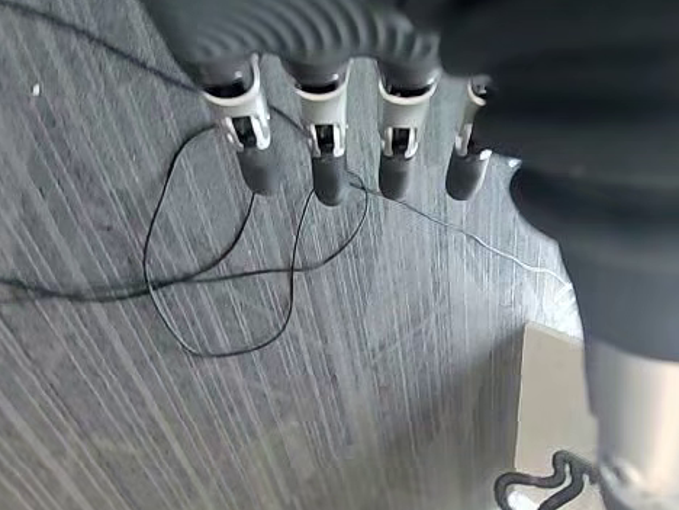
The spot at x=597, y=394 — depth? The camera is 122 millimeters from the spot at x=597, y=394.
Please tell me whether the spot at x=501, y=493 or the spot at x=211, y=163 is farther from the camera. the spot at x=501, y=493
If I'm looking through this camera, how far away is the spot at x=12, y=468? It's roughly 683 millimeters from the lens.
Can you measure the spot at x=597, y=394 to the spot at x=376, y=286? Roughly 977 millimeters in a straight line.
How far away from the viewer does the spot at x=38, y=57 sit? Depth: 594 millimeters.
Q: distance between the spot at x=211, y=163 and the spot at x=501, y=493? That's roughly 1388 millimeters.
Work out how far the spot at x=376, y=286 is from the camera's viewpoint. Depth: 1098 millimeters.
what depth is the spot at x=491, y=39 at 64 millimeters, roughly.
